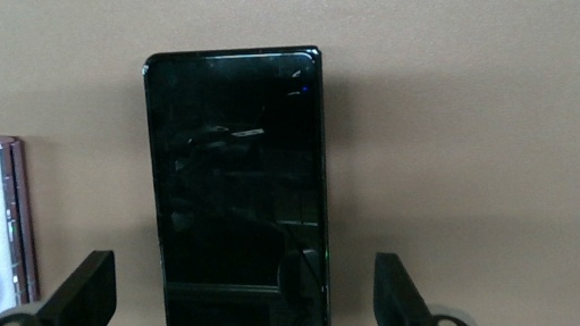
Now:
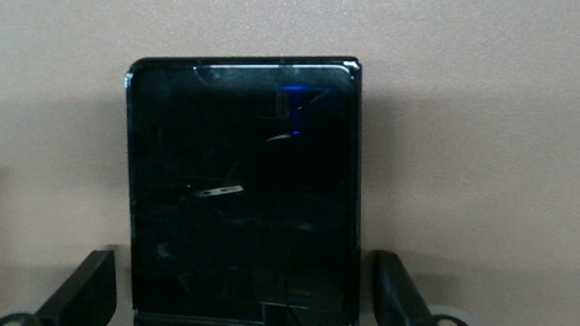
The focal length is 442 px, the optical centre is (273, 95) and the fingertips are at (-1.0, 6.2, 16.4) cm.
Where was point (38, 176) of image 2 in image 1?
[80, 148]
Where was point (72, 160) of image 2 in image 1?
[105, 134]
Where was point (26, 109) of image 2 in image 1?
[67, 96]
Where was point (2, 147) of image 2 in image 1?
[51, 126]
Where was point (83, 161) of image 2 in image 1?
[114, 135]
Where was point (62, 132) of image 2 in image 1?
[97, 113]
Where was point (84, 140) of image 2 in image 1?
[114, 118]
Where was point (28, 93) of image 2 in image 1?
[68, 84]
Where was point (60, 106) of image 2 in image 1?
[93, 93]
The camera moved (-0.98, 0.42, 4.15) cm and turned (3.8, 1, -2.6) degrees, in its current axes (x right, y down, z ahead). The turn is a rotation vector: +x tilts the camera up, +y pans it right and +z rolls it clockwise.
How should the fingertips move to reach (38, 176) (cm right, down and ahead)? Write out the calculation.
Same point in image 1: (80, 148)
Lens distortion: small
With the camera's turn undone = (80, 148) rotated by (-3.8, -1, 2.6) degrees = (66, 169)
Disparity in x = 66 - 38 = 28 px
Pixels from centre = 66 - 273 = -207 px
Depth = (focal length * move right - pixels from centre * move ahead) / disparity = (442 * (-0.98) - (-207) * 4.15) / 28 = (-433.16 - (-859.05)) / 28 = 425.89 / 28 = 15.2 cm
Right of the camera = (x - centre x) * depth / focal length = (38 - 273) * 15.2 / 442 = -8.1 cm
Down from the camera = (y - centre y) * depth / focal length = (176 - 95) * 15.2 / 442 = 2.8 cm
Offset = (right, down, depth) - fingertips = (-8.1, 2.8, 15.2) - (-1.0, 6.2, 16.4) = (-7.1, -3.4, -1.2) cm
Between the fingers? no
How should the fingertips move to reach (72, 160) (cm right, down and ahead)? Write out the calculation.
Same point in image 1: (105, 134)
Lens distortion: small
With the camera's turn undone = (105, 134) rotated by (-3.8, -1, 2.6) degrees = (93, 156)
Disparity in x = 93 - 72 = 21 px
Pixels from centre = 93 - 273 = -180 px
Depth = (focal length * move right - pixels from centre * move ahead) / disparity = (442 * (-0.98) - (-180) * 4.15) / 21 = (-433.16 - (-747)) / 21 = 313.84 / 21 = 14.9 cm
Right of the camera = (x - centre x) * depth / focal length = (72 - 273) * 14.9 / 442 = -6.8 cm
Down from the camera = (y - centre y) * depth / focal length = (160 - 95) * 14.9 / 442 = 2.2 cm
Offset = (right, down, depth) - fingertips = (-6.8, 2.2, 14.9) - (-1.0, 6.2, 16.4) = (-5.8, -4.0, -1.5) cm
Between the fingers? no
